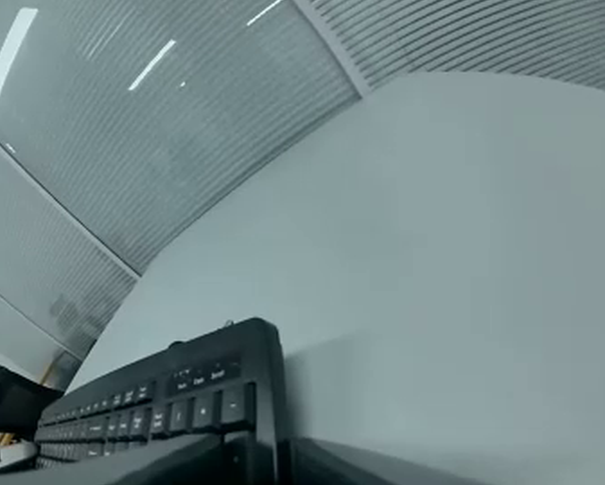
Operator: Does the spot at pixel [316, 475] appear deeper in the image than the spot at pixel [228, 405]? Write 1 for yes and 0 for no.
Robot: 0
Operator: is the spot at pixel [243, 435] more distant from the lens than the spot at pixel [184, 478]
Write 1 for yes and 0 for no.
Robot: 1
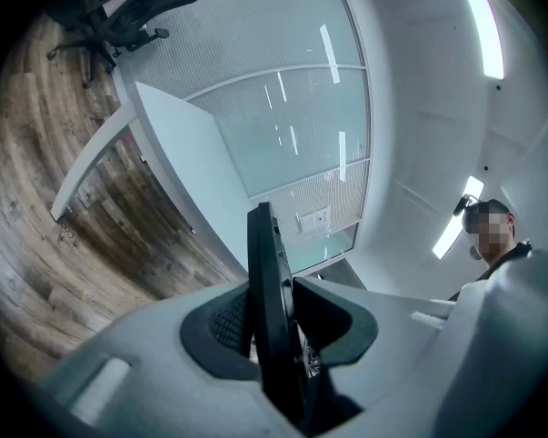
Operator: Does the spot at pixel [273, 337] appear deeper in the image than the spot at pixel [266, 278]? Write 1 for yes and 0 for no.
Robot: 0
